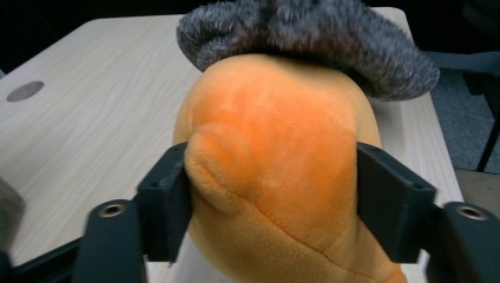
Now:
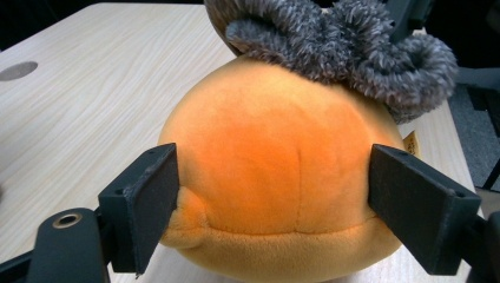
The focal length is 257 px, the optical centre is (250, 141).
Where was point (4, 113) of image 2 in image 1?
[18, 132]
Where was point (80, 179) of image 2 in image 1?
[94, 188]
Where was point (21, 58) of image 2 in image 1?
[27, 78]
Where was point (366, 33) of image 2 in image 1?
moved
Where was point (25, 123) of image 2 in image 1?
[38, 139]
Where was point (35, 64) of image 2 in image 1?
[41, 83]
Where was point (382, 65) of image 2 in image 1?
moved
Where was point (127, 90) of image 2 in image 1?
[130, 101]
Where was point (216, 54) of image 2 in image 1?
hidden
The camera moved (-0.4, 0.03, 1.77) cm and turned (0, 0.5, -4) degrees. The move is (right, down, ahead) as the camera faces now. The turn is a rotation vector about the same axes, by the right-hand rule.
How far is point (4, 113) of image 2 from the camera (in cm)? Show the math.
Same point in image 1: (18, 132)
Lens distortion: small
With the camera's turn undone = (18, 132) rotated by (0, -0.5, 4) degrees = (15, 116)
Parallax in x = 15 - 4 = 11 px
Pixels from centre = 15 - 250 = -235 px
Depth = (focal length × move right - pixels from centre × move ahead) / parallax = (257 × (-0.4) - (-235) × 1.77) / 11 = (-102.8 - (-415.95)) / 11 = 313.15 / 11 = 28.5 cm
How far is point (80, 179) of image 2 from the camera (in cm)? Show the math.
Same point in image 1: (94, 188)
Lens distortion: small
With the camera's turn undone = (94, 188) rotated by (0, -0.5, 4) degrees = (88, 177)
Parallax in x = 88 - 80 = 8 px, too small to triangulate
Depth ≈ 20.8 cm
